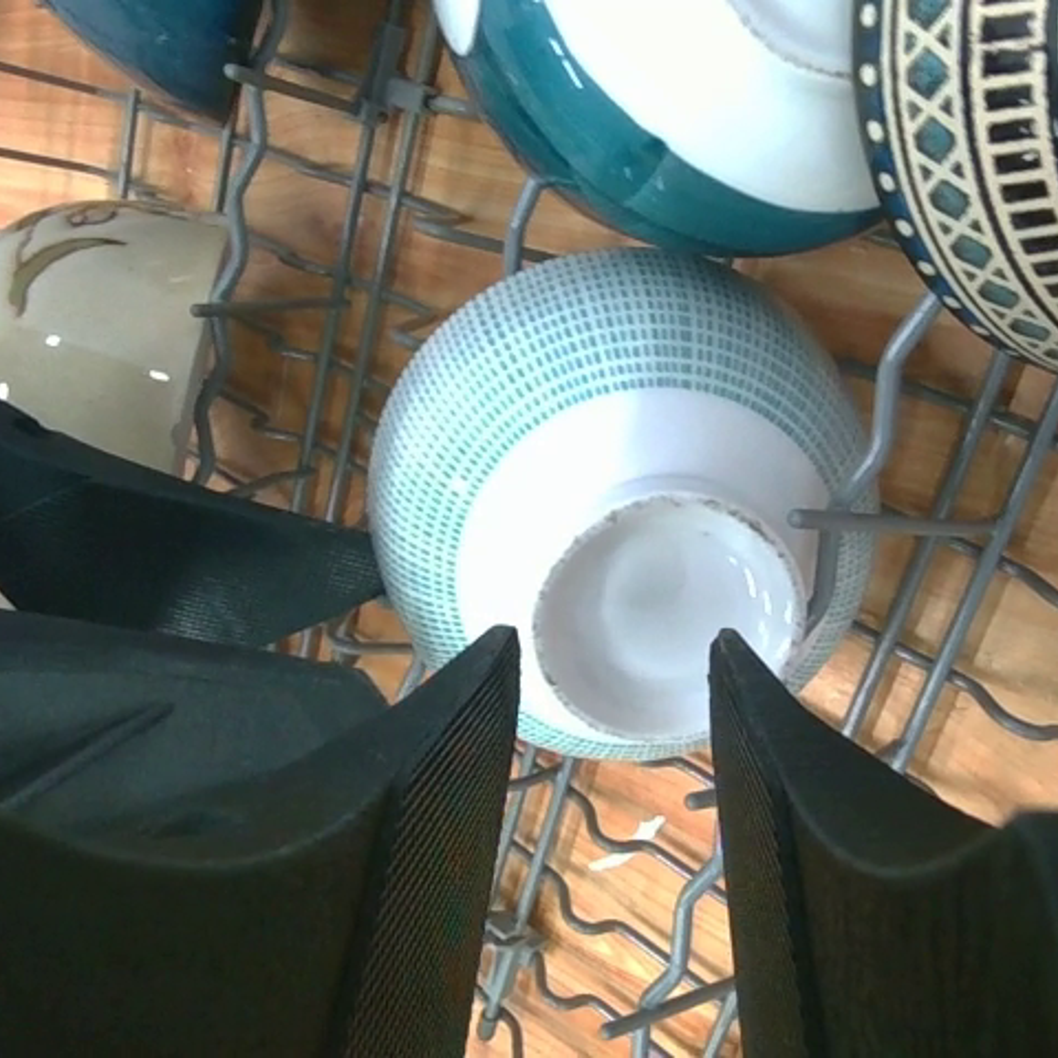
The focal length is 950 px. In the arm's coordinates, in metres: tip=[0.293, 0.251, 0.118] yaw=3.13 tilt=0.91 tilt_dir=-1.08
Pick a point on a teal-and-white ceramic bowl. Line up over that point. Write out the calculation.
Teal-and-white ceramic bowl: at (675, 113)
Going straight down, the gripper lands at: (668, 628)
Offset right in the image: about 0.008 m
Offset up in the image: about 0.081 m
Image right, in the arm's axes = (cos(yaw), sin(yaw)) = (cos(3.13), sin(3.13)) = (-1.000, 0.012)
Image up, in the arm's axes = (-sin(yaw), cos(yaw)) = (-0.012, -1.000)
Move = offset right * image right + offset up * image up = 0.008 * (-1.000, 0.012) + 0.081 * (-0.012, -1.000) = (-0.009, -0.081) m
New position = tip + move = (0.293, 0.251) + (-0.009, -0.081) = (0.284, 0.170) m
Length of the move = sqrt((-0.009)^2 + (-0.081)^2) = 0.081 m
Lined up before moving (within 0.02 m)? 0.081 >= 0.02, so no
